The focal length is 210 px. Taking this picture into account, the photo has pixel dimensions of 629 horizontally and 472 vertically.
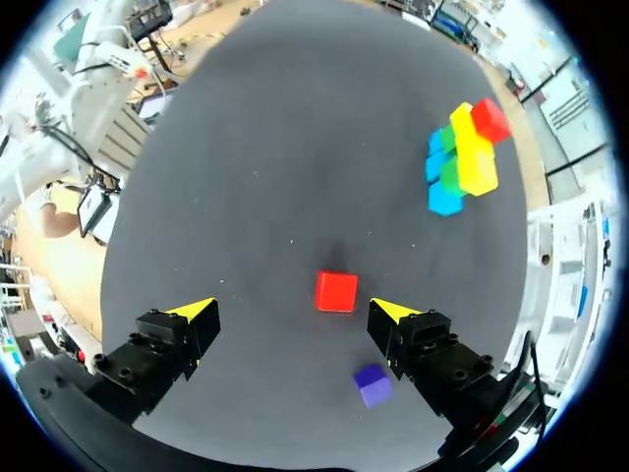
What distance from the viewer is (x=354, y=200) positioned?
198 mm

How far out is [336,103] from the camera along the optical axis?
0.704 ft

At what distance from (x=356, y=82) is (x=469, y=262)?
10.91 inches

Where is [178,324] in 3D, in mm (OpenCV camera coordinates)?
(-49, 37, 66)

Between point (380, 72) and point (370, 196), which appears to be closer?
point (370, 196)

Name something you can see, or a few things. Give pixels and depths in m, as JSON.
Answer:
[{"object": "purple cube", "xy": [372, 384], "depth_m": 0.146}, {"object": "red cube", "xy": [336, 291], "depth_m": 0.156}]

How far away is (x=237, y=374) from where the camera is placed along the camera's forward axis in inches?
6.70

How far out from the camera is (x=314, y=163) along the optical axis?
0.202 m

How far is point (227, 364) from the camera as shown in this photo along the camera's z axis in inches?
6.74

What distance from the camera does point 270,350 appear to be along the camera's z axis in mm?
176

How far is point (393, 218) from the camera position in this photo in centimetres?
19.7

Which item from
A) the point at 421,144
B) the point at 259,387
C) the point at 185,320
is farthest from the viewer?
the point at 421,144

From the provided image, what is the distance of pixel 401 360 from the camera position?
65mm

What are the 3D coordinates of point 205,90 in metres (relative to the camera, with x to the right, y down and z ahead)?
(-0.129, -0.187, 0.212)

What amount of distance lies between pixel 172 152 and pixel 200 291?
161 mm

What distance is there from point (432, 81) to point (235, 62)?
32.7cm

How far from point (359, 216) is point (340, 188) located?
33 mm

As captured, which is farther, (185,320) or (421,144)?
(421,144)
